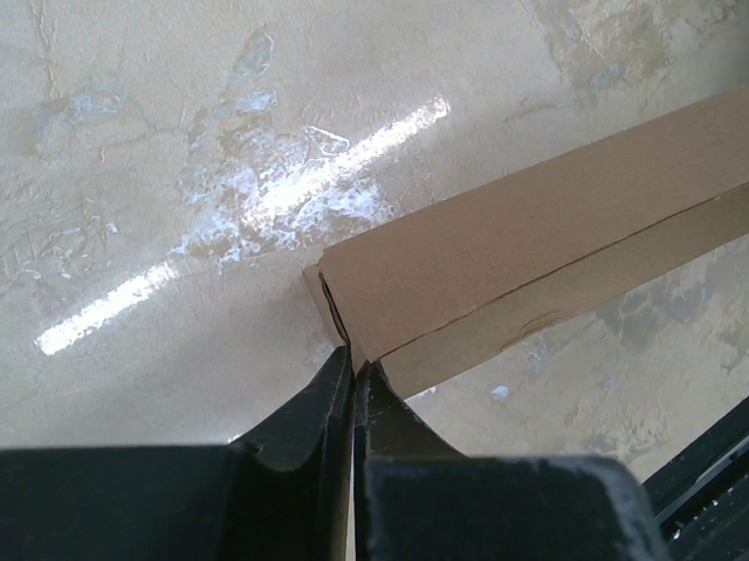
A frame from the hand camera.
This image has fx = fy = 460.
Input: What's the fingertip-to-target distance if the target is the box @ (x=527, y=234)?
A: 6.9 cm
B: 3.2 cm
Output: A: 6.9 cm
